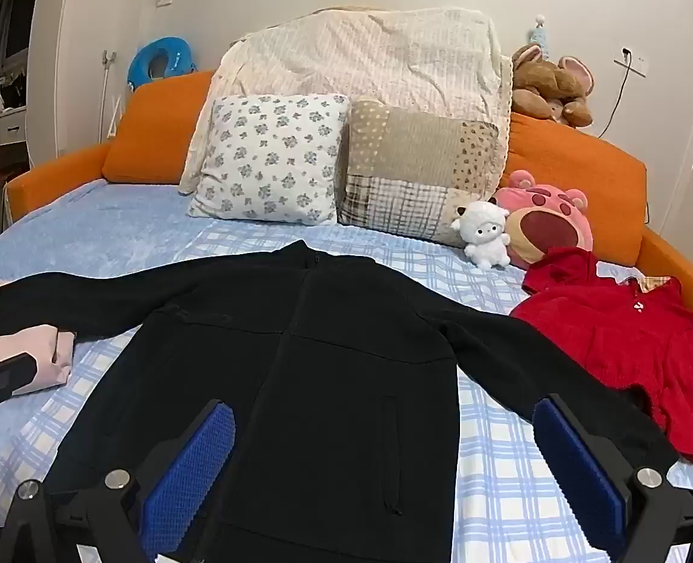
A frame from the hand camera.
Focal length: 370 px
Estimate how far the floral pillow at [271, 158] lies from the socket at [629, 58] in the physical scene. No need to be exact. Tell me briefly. approx 140 cm
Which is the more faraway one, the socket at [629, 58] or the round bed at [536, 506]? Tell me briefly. Looks like the socket.
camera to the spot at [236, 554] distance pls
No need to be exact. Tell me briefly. That's 27 cm.
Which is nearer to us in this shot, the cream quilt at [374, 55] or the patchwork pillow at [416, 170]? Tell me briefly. The patchwork pillow is closer.
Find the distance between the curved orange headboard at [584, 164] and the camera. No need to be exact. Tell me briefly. The depth is 94 cm.
